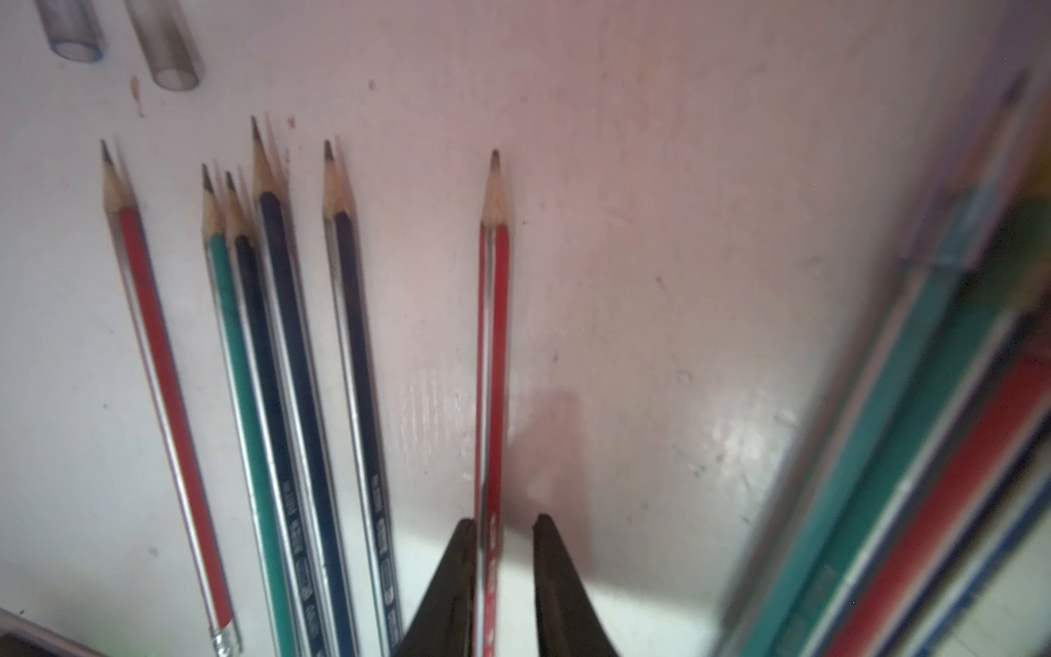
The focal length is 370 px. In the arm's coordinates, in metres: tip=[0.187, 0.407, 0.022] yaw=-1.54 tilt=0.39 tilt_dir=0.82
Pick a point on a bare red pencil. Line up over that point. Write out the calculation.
Bare red pencil: at (494, 352)
Where the gripper would land: (519, 515)
Gap right in the picture ≈ -0.007 m
Gap up in the picture ≈ 0.044 m
Picture right, in the arm's axes = (cos(yaw), sin(yaw)) = (cos(-1.54), sin(-1.54)) = (0.031, -1.000)
Picture up, in the arm's axes = (-sin(yaw), cos(yaw)) = (1.000, 0.031)
Move = gap right · picture right + gap up · picture up = -0.007 · (0.031, -1.000) + 0.044 · (1.000, 0.031) = (0.044, 0.008) m
Target = tip + move = (0.187, 0.407) + (0.044, 0.008) = (0.231, 0.415) m
Length of the move = √(0.044² + 0.008²) = 0.045 m
Lined up already (within 0.02 m)? 0.045 ≥ 0.02, so no
